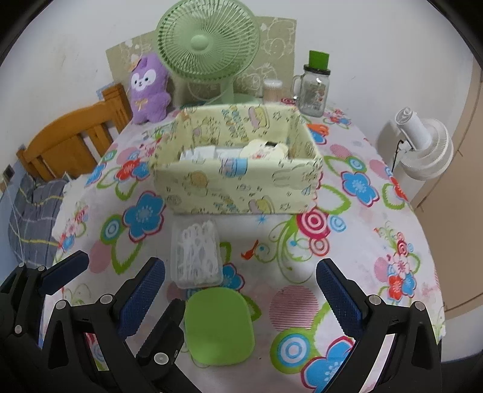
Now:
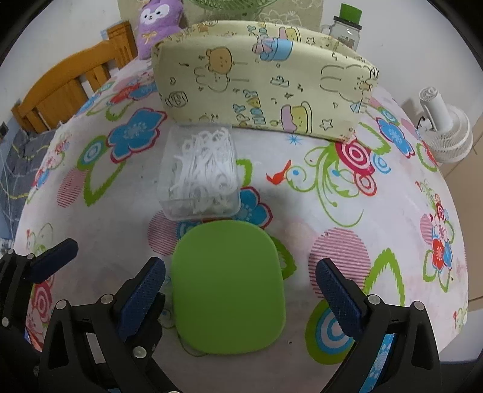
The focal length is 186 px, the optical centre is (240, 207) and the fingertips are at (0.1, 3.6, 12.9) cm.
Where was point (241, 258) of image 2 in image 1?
[225, 309]
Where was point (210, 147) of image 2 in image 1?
[200, 238]
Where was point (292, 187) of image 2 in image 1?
[258, 260]
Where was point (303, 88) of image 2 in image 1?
[261, 188]
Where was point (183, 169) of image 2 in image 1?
[185, 254]
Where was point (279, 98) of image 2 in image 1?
[245, 196]
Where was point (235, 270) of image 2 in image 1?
[222, 317]
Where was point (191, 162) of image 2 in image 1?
[189, 249]
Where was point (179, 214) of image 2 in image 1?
[186, 285]
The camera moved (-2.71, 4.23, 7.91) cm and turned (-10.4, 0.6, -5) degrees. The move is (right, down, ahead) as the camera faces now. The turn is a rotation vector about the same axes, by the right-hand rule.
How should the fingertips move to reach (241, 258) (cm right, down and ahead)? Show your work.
Same point in image 1: (225, 309)
Lens distortion: too large to triangulate
Depth ≈ 11.8 cm
Right of the camera = (x − centre x) × depth ÷ focal length = (241 − 240) × 11.8 ÷ 186 = 0.1 cm
Down from the camera = (y − centre y) × depth ÷ focal length = (258 − 207) × 11.8 ÷ 186 = 3.2 cm
Offset = (right, down, depth) − fingertips = (0.1, 3.2, 11.8) − (0.1, 3.6, 12.9) = (0.0, -0.4, -1.1) cm
If I closed now, would that point be between the fingertips? yes
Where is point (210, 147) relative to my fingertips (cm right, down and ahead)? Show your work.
Same point in image 1: (200, 238)
Lens distortion: too large to triangulate
Depth ≈ 14.5 cm
Right of the camera = (x − centre x) × depth ÷ focal length = (210 − 240) × 14.5 ÷ 186 = -2.3 cm
Down from the camera = (y − centre y) × depth ÷ focal length = (147 − 207) × 14.5 ÷ 186 = -4.7 cm
Offset = (right, down, depth) − fingertips = (-2.3, -4.7, 14.5) − (0.1, 3.6, 12.9) = (-2.4, -8.3, 1.6) cm
If I closed now, would that point be between the fingertips? no
